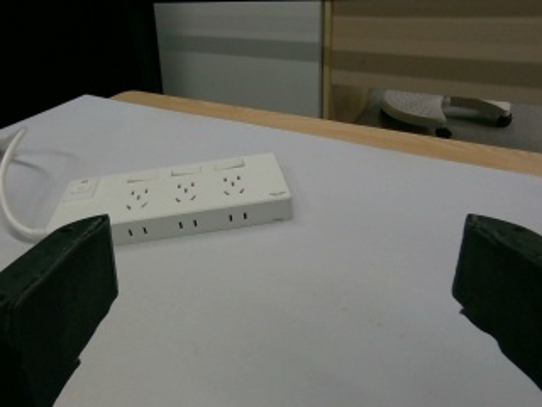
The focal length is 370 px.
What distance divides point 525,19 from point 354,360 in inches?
51.93

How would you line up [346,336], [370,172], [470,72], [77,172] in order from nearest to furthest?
[346,336] → [370,172] → [77,172] → [470,72]

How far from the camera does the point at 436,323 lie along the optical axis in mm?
239

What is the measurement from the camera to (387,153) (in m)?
0.423

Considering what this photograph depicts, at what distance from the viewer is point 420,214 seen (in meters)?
0.331

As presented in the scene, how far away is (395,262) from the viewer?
28.5 cm

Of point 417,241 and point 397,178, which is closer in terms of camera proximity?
point 417,241

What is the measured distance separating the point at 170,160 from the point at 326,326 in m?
0.288

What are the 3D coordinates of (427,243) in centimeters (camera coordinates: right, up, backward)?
(12.4, -3.2, -29.9)

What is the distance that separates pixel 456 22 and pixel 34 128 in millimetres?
1260

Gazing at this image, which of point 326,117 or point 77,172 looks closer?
point 77,172

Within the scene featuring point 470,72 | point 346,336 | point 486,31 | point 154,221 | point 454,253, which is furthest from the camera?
point 470,72

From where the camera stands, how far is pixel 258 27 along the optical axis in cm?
152.7

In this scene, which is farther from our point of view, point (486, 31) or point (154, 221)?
point (486, 31)

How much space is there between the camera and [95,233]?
8.1 cm

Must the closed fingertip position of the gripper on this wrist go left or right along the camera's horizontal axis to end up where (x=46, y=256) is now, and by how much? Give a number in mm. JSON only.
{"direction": "left", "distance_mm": 47}

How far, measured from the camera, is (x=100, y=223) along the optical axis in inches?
3.33

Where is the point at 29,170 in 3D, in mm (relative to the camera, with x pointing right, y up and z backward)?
(-303, 41, -444)

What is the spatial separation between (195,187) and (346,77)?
1299mm

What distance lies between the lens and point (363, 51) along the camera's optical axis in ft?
4.602

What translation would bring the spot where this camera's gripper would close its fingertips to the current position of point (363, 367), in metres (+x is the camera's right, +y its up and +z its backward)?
(0.051, -0.089, -0.104)

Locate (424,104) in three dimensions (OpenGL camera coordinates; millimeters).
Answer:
(738, 479, -1815)

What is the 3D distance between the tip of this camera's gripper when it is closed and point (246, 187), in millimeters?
227

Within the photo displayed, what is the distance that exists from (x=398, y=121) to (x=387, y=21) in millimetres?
670

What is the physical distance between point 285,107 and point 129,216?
1.441m

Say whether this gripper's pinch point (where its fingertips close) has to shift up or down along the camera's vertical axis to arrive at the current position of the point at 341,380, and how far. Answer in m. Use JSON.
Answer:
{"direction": "down", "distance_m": 0.094}

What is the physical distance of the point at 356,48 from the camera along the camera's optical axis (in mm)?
1406
